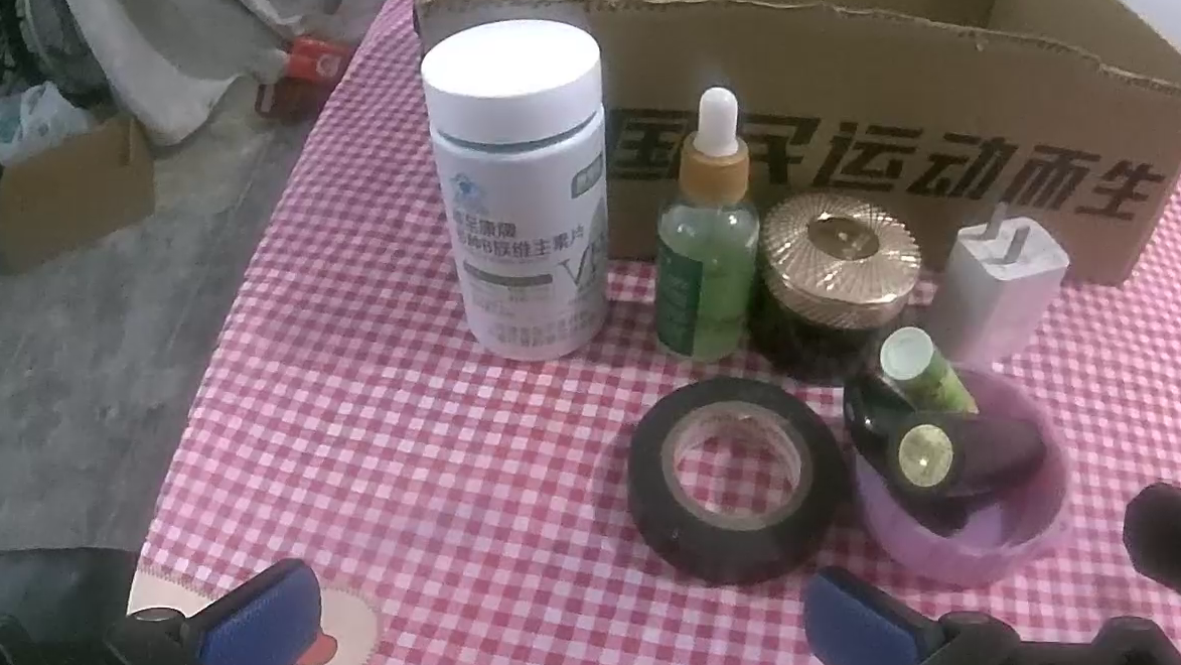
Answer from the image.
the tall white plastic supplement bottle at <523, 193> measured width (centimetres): 5
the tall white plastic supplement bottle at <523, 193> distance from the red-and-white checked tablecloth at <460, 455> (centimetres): 9
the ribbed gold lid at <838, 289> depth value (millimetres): 225
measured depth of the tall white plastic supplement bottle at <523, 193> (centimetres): 21
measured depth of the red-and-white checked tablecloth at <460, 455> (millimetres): 244
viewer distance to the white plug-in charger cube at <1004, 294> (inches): 9
